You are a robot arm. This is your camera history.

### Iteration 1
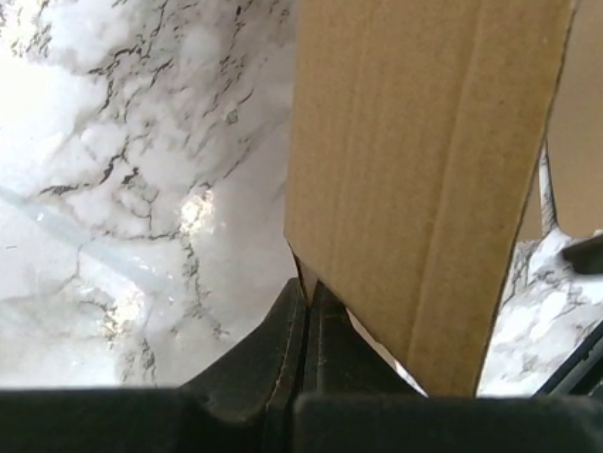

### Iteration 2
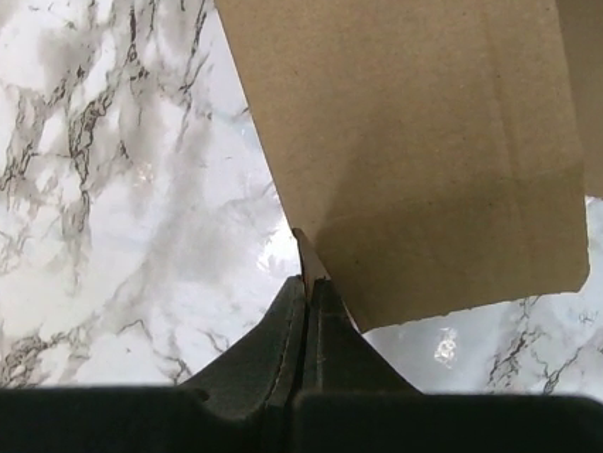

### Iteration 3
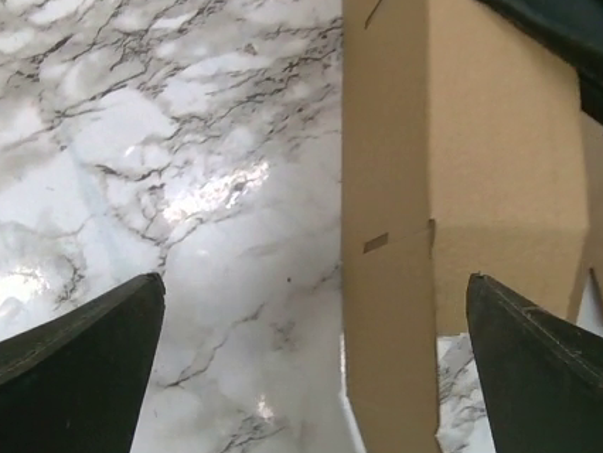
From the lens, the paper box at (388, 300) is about 21 centimetres away.
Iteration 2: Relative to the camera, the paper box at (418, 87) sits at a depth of 11 centimetres.
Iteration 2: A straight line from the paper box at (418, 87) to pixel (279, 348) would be 6 centimetres long.
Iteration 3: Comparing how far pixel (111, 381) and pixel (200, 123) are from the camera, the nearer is pixel (111, 381).
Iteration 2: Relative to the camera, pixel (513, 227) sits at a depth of 13 centimetres.
